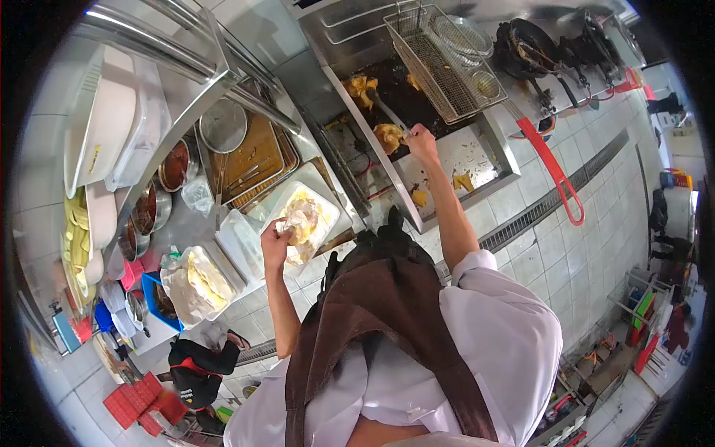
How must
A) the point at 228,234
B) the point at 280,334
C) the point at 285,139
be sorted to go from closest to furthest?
the point at 280,334
the point at 285,139
the point at 228,234

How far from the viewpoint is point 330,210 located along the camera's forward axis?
0.664m

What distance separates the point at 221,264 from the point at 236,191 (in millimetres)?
275

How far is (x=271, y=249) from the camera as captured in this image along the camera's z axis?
48.9 cm

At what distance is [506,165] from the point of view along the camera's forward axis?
2.054ft

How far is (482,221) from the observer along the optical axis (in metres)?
1.548

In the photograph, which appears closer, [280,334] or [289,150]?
[280,334]

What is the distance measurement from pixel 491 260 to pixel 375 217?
119.8cm

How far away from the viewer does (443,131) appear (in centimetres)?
69.3

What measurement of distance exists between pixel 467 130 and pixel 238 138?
0.765 m

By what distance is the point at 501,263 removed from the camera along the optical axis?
5.094 ft

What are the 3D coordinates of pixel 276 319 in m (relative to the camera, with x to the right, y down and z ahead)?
(-0.192, 0.195, 0.461)

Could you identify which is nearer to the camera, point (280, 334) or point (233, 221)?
point (280, 334)

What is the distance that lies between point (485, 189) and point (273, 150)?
688 millimetres

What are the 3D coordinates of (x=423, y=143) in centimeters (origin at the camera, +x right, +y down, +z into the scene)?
(14.0, -20.7, 49.3)

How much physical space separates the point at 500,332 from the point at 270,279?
0.454m

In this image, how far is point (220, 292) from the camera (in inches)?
24.98

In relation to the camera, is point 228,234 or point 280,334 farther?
point 228,234

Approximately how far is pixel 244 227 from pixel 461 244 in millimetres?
643

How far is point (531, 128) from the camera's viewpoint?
313mm

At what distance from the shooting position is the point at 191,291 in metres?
0.634

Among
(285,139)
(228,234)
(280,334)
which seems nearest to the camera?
(280,334)

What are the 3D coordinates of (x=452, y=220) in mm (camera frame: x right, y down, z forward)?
(188, -25, 457)
